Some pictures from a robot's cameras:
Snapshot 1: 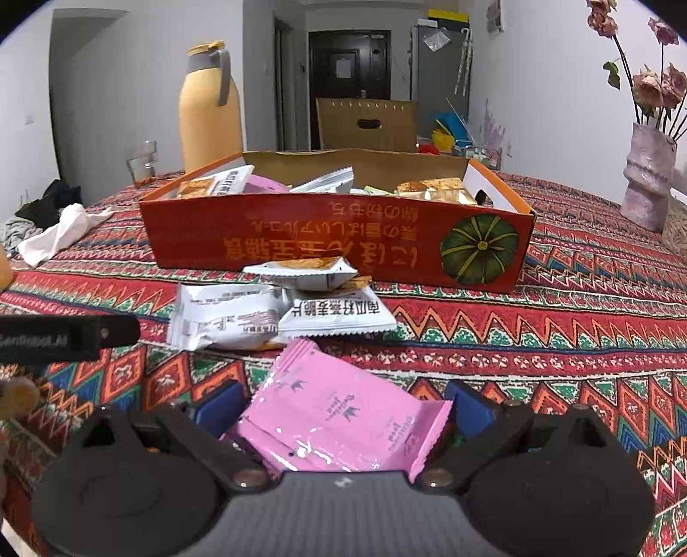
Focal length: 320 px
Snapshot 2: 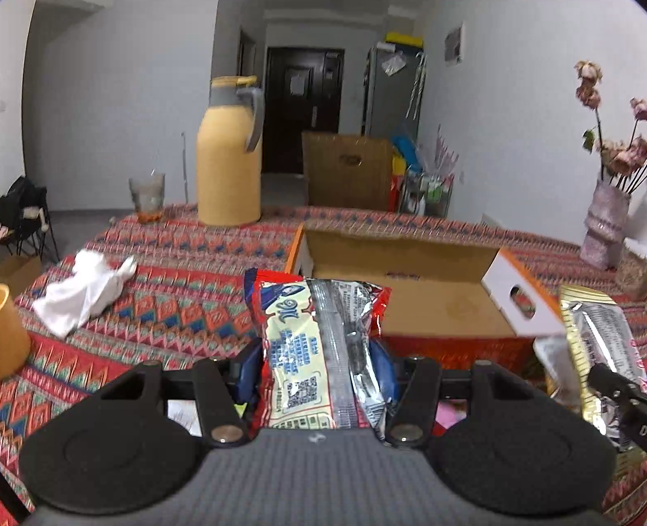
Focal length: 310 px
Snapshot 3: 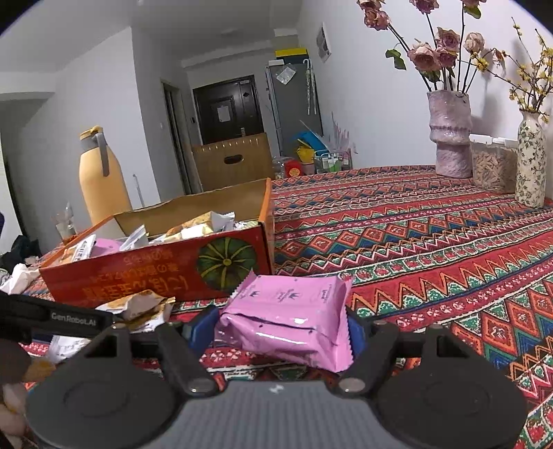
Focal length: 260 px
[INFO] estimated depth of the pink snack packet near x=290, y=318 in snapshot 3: 116 mm.
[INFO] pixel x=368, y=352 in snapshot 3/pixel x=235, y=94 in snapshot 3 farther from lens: Pixel x=235, y=94 in snapshot 3.
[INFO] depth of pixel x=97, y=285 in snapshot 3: 240 mm.
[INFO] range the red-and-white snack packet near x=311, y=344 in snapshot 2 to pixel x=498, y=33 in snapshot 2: 1984 mm.
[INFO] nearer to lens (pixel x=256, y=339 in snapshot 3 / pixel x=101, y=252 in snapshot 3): Pixel x=256, y=339 in snapshot 3.
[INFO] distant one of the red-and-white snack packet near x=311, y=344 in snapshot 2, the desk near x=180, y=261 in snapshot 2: The desk.
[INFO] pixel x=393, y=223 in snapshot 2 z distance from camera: 681 mm.
